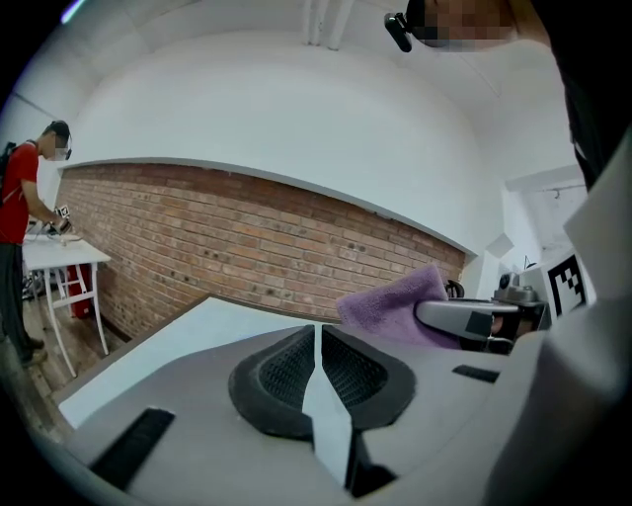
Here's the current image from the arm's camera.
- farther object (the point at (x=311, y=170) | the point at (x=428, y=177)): The point at (x=428, y=177)
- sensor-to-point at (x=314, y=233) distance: 81.8 cm
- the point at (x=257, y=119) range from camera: 60.8 cm
